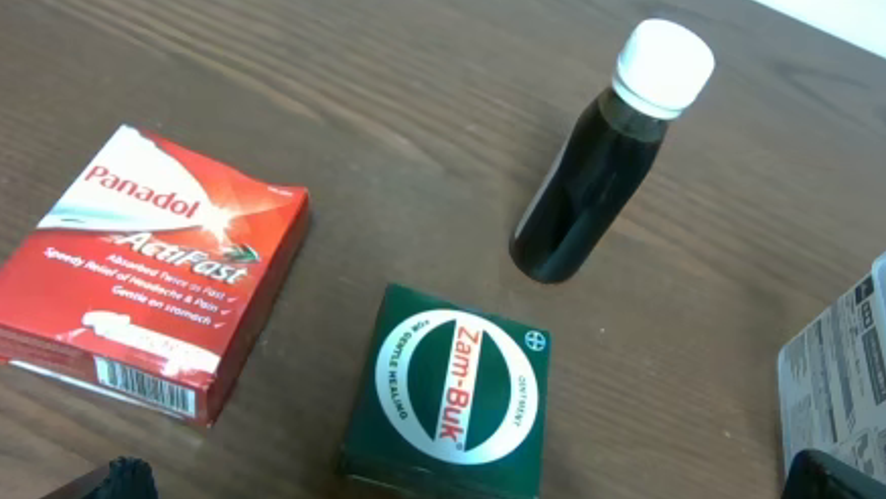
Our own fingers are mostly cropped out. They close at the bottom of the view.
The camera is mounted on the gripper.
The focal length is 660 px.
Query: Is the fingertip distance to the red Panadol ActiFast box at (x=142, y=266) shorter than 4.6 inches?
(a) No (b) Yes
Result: (a)
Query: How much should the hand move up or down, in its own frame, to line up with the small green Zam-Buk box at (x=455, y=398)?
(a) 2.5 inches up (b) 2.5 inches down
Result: (b)
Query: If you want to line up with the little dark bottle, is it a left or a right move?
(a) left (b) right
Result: (b)
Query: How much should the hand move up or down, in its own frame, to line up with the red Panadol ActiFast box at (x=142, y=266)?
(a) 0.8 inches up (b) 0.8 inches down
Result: (b)
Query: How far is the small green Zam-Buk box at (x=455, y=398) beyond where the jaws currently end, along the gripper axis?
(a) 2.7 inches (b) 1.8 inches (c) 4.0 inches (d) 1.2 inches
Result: (c)
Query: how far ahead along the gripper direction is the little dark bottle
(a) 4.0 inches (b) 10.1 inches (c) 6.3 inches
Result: (c)
